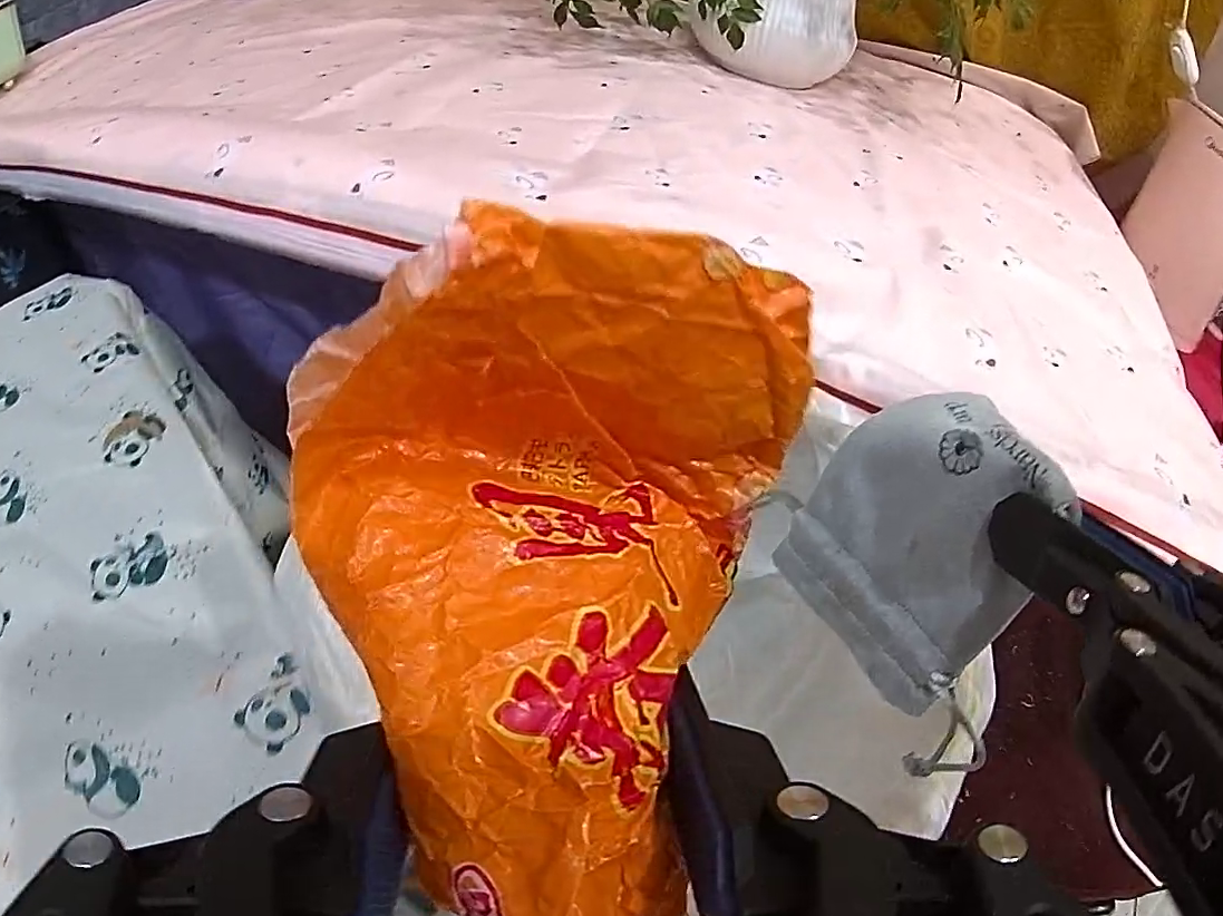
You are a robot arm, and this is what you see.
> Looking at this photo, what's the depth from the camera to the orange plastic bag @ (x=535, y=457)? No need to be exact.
11 cm
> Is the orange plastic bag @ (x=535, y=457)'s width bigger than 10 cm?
no
